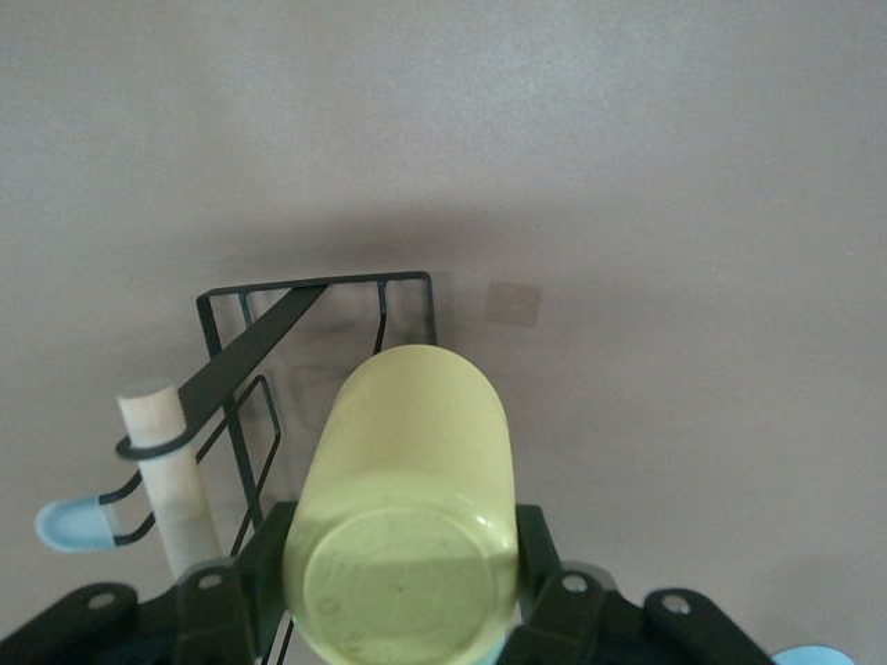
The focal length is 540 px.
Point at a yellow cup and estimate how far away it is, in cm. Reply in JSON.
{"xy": [402, 547], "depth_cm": 12.0}
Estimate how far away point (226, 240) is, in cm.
29.6
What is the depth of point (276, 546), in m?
0.132
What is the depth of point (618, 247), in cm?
29.2
